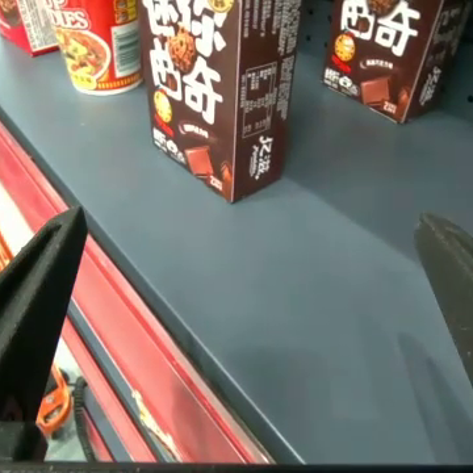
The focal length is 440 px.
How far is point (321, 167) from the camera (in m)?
0.318
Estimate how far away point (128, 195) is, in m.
0.295
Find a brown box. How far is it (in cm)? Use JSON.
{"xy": [396, 37], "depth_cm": 32.8}
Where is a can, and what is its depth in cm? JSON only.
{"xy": [95, 24], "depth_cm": 34.8}
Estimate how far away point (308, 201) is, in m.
0.291
